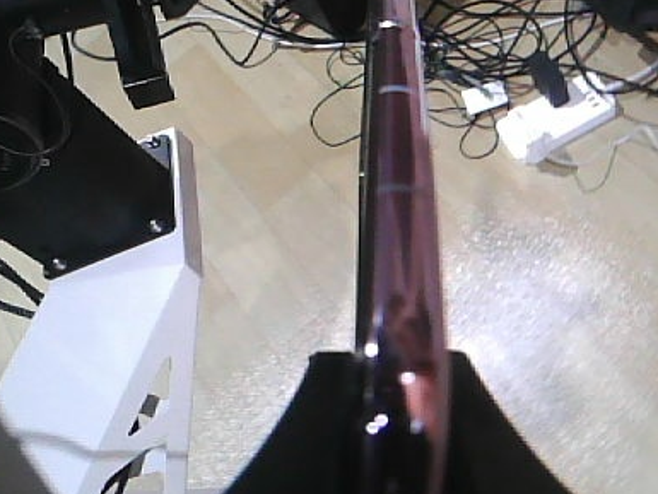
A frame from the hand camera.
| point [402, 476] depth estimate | 0.09 m |
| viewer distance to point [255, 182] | 1.57 m |
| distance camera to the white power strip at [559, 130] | 1.34 m |
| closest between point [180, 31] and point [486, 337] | point [486, 337] |
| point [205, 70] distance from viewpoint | 1.76 m |
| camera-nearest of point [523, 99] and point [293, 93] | point [523, 99] |
